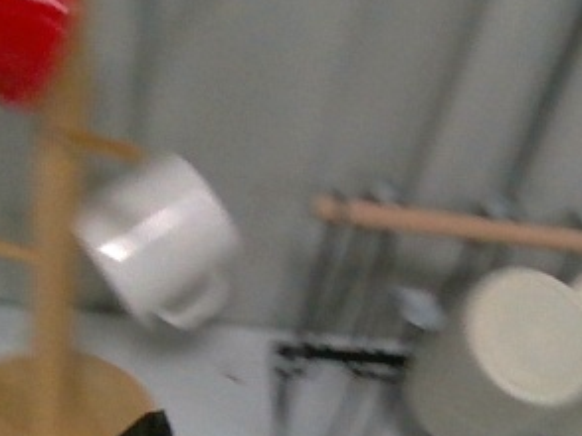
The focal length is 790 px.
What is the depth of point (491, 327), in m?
0.401
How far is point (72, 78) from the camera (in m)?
0.318
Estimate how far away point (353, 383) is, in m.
0.559
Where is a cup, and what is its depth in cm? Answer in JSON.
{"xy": [155, 230], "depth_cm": 38.9}
